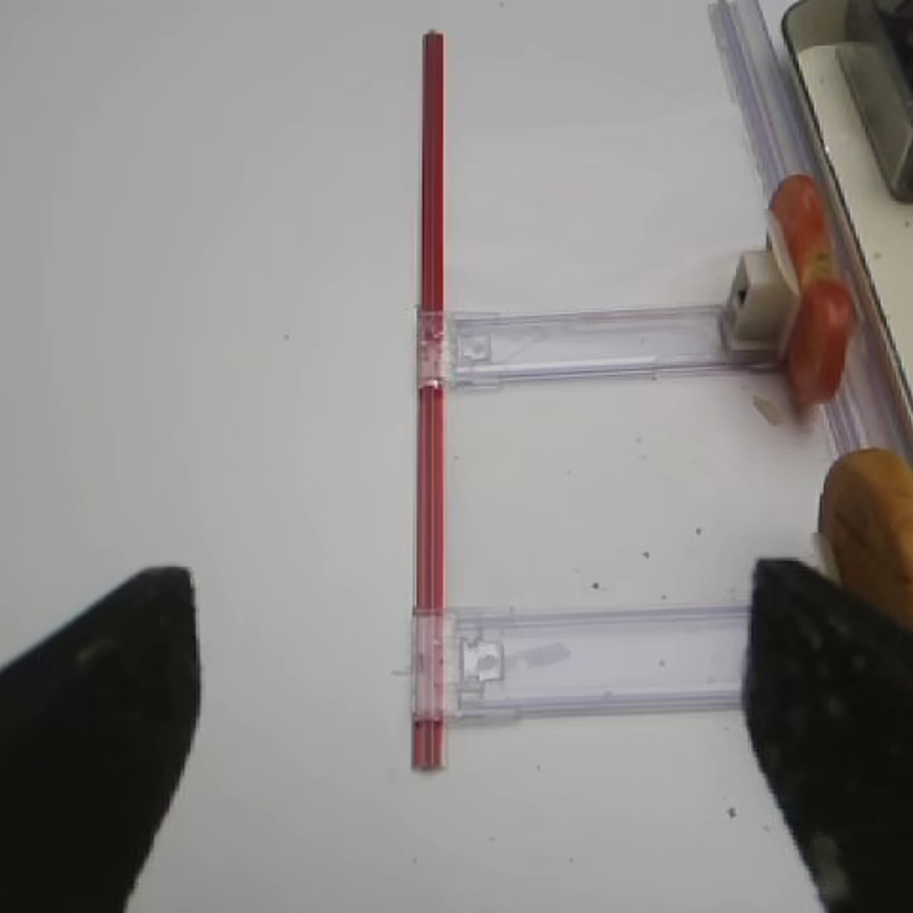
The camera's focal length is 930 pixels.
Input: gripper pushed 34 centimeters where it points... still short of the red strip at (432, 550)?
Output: nope
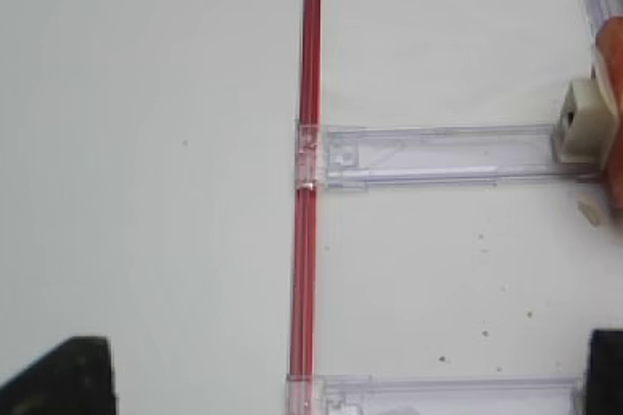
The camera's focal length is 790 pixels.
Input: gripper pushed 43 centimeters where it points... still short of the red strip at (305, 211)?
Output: nope
